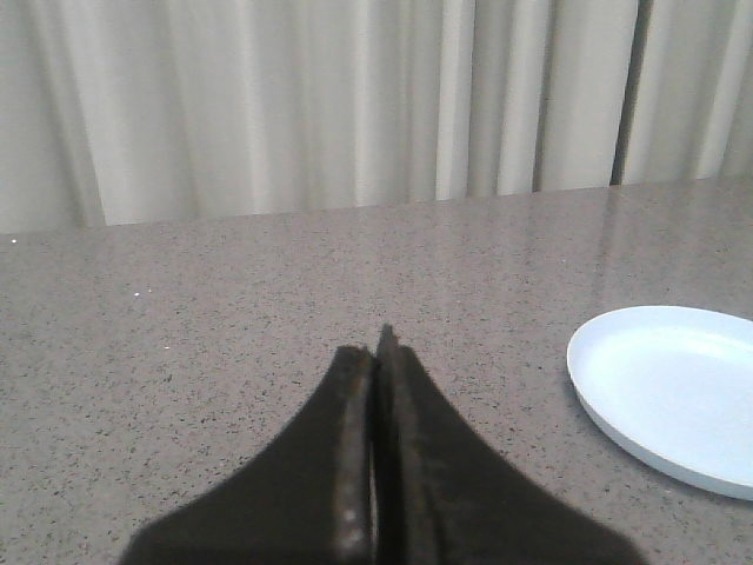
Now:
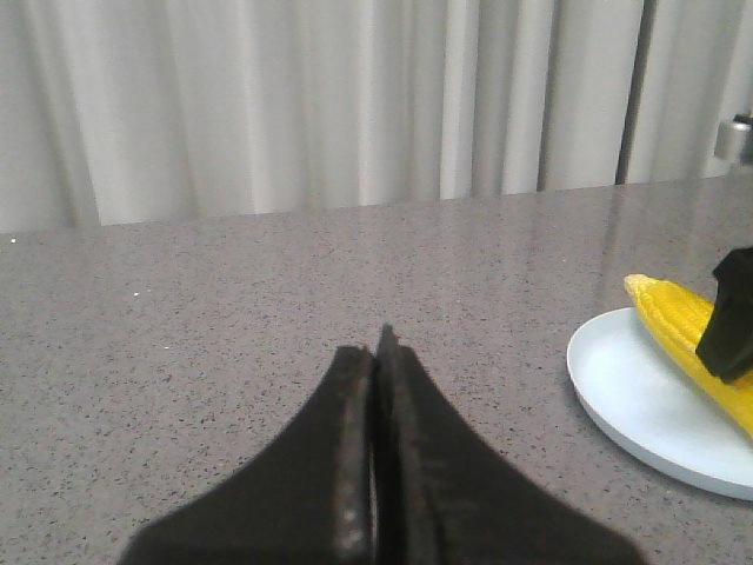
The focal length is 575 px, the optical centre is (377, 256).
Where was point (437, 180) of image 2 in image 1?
[436, 181]
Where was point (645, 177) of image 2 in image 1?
[641, 177]
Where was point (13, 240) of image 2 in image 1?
[14, 241]
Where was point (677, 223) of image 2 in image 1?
[676, 223]
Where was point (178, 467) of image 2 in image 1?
[179, 467]
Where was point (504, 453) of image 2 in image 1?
[504, 453]
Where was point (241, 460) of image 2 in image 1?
[242, 460]
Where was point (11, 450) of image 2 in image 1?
[12, 450]
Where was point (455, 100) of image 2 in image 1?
[455, 101]
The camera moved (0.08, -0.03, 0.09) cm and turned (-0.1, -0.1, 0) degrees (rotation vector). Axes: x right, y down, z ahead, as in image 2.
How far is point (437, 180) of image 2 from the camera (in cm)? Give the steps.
In image 1: (436, 181)
Lens distortion: small
Corrected for the turn = (436, 181) rotated by (0.1, 0.1, 0) degrees = (437, 180)
Shift in x = 437 − 437 = 0 px, too small to triangulate
Depth by eye ≈ 75.0 cm
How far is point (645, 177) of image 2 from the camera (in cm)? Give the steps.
In image 1: (641, 177)
Lens distortion: small
Corrected for the turn = (641, 177) rotated by (0.1, 0.1, 0) degrees = (642, 176)
Shift in x = 642 − 645 = -3 px, too small to triangulate
Depth by eye ≈ 79.8 cm
